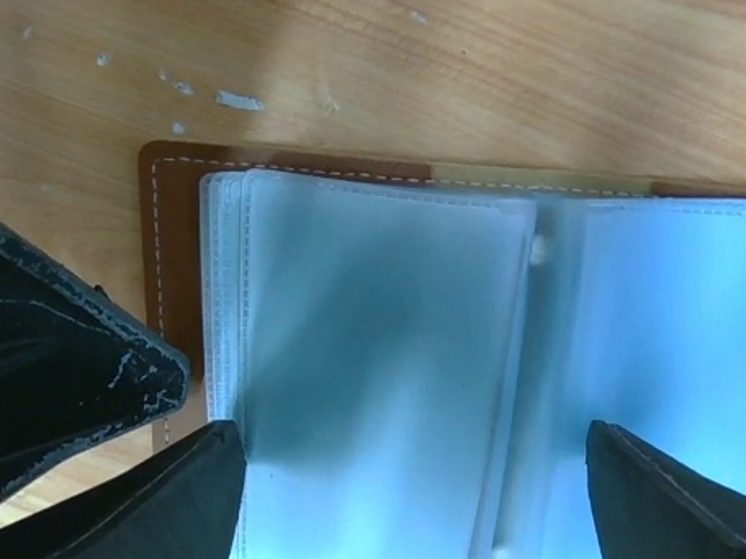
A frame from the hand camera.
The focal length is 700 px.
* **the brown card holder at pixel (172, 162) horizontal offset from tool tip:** left 4.3 centimetres
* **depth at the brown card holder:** 14.0 centimetres
